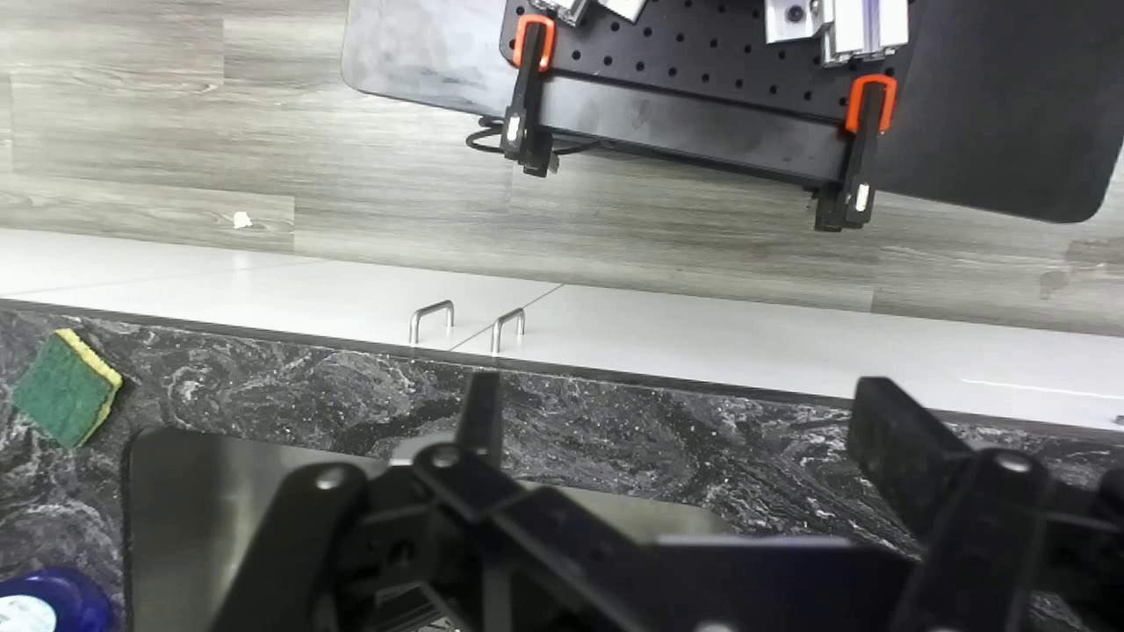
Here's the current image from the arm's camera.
For a 6 inches opening, is the green sponge narrow enough?
=> Yes.
